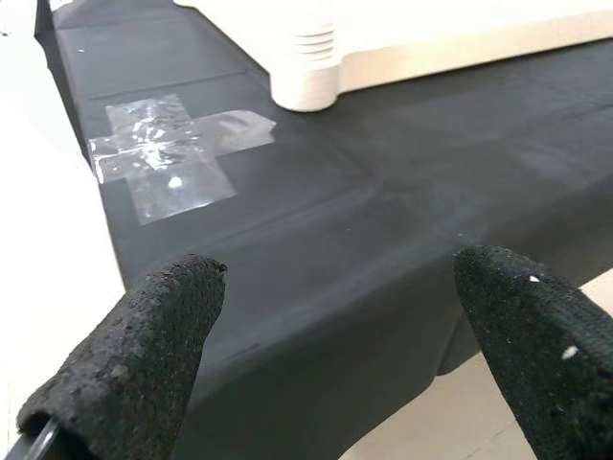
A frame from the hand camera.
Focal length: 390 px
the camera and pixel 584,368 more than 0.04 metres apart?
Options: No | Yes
Yes
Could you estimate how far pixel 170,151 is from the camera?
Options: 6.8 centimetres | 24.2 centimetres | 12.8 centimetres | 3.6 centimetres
24.2 centimetres
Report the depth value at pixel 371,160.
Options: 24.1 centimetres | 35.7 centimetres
24.1 centimetres
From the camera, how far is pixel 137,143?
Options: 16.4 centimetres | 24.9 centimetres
24.9 centimetres
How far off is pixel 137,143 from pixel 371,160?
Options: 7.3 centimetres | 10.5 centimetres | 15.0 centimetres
15.0 centimetres
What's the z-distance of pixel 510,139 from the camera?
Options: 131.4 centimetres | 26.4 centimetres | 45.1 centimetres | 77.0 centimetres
26.4 centimetres
